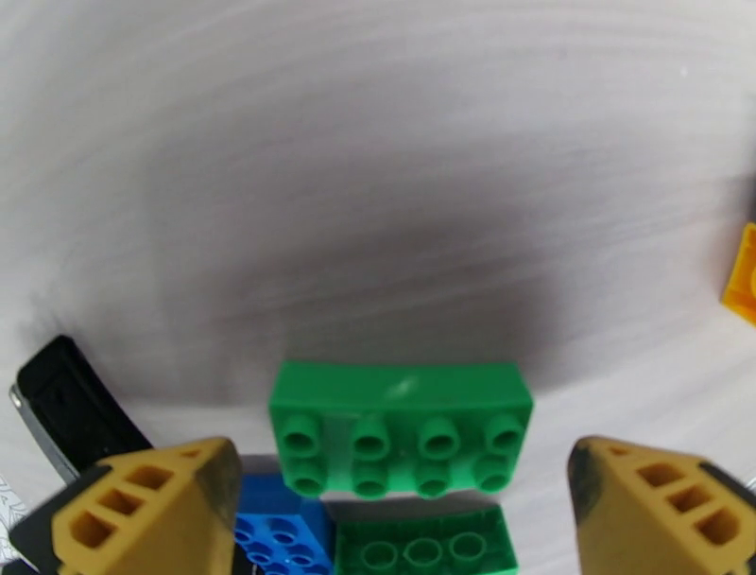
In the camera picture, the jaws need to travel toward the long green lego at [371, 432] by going up.
